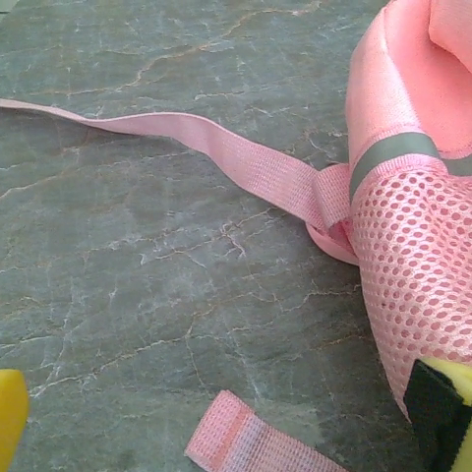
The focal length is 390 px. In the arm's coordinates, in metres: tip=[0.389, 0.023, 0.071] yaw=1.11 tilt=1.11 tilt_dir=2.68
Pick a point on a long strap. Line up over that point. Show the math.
Long strap: pixel (198, 138)
Going straight down, the gripper lands at: (219, 431)
Gap right in the picture ≈ -0.011 m
Gap up in the picture ≈ 0.152 m
Picture right, in the arm's axes = (cos(yaw), sin(yaw)) = (cos(1.11), sin(1.11)) = (0.445, 0.896)
Picture up, in the arm's axes = (-sin(yaw), cos(yaw)) = (-0.896, 0.445)
Move = gap right × picture right + gap up × picture up = -0.011 × (0.445, 0.896) + 0.152 × (-0.896, 0.445) = (-0.141, 0.058) m
New position = tip + move = (0.389, 0.023) + (-0.141, 0.058) = (0.248, 0.081) m
Distance to move = √((-0.141)² + 0.058²) = 0.152 m
Lined up before moving (within 0.02 m)? 0.152 ≥ 0.02, so no
